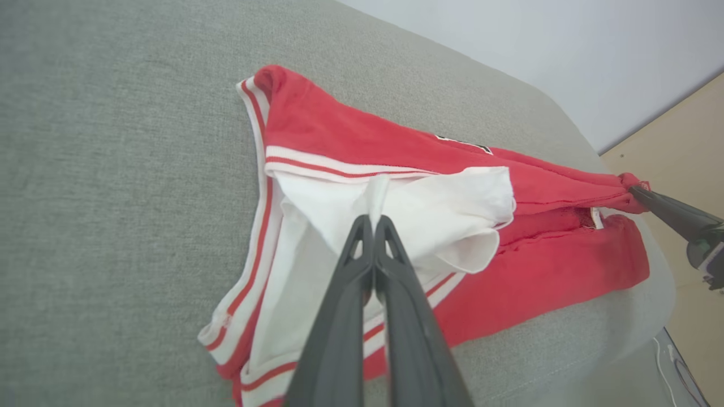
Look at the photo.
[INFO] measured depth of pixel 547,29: 64.2 centimeters
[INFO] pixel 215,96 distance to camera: 17.1 centimeters
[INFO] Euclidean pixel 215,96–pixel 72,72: 7.3 centimeters
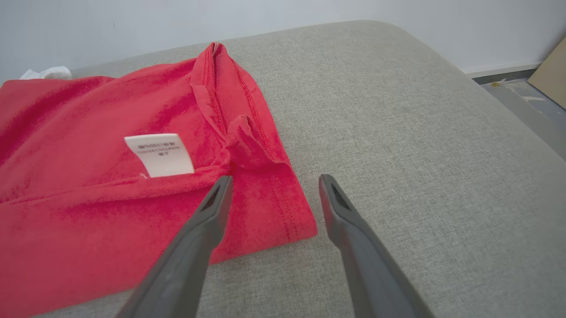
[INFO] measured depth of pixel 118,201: 14.4 centimeters
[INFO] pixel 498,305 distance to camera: 11.7 centimeters
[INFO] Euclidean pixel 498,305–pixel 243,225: 15.8 centimeters
